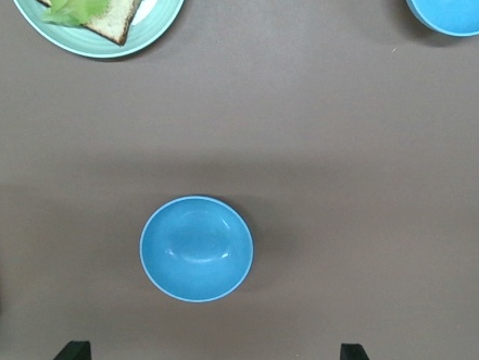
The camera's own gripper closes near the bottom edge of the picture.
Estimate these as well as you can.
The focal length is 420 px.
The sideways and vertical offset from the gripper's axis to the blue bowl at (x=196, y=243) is 0.052m left and 0.034m down.
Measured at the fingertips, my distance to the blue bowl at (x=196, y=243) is 0.376m.
